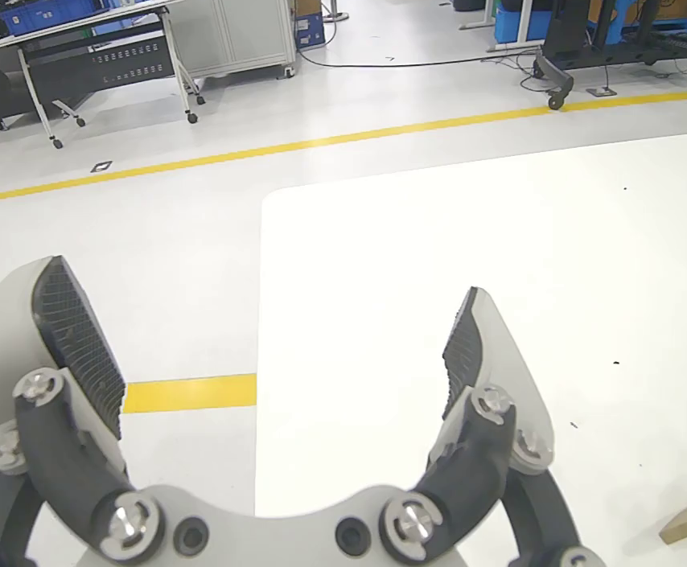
The camera sees the spot at x=504, y=525 at a depth of 25.3 centimetres.
Out of the spot at x=408, y=39 and the spot at x=615, y=172, the one further from the camera is the spot at x=408, y=39.
Of the two, the spot at x=668, y=504 and the spot at x=91, y=221, the farther is the spot at x=91, y=221.
Seen from the camera, the spot at x=634, y=289 lies at a depth of 37.1 centimetres.
The distance separating the spot at x=676, y=96 and the spot at x=615, y=172 is roughly 243.9 centimetres.
Looking through the camera, the spot at x=676, y=96 is about 220.9 centimetres away.
